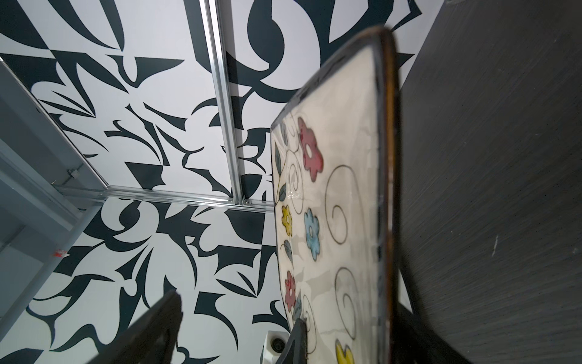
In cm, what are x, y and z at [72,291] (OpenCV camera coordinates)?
(-60.9, 29.9, 60.4)

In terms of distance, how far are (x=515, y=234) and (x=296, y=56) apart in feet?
1.451

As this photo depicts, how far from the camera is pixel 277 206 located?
0.837ft

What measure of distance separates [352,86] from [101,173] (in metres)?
0.989

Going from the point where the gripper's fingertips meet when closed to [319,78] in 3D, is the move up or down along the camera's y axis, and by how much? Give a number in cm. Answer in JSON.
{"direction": "up", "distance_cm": 9.8}

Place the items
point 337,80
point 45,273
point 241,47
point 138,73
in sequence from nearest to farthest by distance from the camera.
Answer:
point 337,80, point 241,47, point 138,73, point 45,273

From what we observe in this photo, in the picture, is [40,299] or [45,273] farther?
[45,273]

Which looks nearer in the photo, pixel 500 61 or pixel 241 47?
pixel 500 61

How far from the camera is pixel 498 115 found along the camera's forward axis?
23.4cm

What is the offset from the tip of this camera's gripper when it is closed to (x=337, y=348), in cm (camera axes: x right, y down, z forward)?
(3.5, 3.7, 2.2)

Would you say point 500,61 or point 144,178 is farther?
point 144,178

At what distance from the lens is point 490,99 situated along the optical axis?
0.246m

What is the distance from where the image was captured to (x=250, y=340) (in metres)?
0.562

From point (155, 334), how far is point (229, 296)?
24.61 inches

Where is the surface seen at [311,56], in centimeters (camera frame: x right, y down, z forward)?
(7.4, -26.3, 44.7)

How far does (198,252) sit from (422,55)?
2.532ft

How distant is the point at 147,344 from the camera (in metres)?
0.068

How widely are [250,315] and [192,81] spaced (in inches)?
24.27

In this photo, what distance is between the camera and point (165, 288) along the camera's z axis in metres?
0.628

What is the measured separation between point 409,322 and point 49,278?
0.953 meters

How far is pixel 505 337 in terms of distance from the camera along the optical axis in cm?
20.9

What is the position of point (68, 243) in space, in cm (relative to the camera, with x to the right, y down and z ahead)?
(-71.5, 18.8, 69.4)

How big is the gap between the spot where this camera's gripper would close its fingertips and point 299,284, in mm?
104

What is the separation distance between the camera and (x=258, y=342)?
1.835 feet

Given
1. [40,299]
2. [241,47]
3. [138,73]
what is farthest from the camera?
[40,299]

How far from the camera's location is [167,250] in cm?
70.2

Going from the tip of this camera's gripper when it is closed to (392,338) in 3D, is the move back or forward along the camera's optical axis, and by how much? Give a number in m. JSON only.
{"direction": "back", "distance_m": 0.024}
